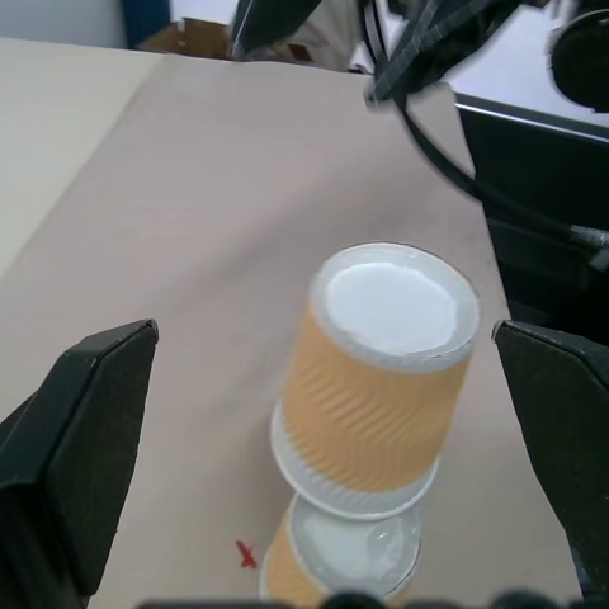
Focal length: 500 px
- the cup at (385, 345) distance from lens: 14.1 centimeters
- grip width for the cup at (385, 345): 5.4 centimeters
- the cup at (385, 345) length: 9.8 centimeters
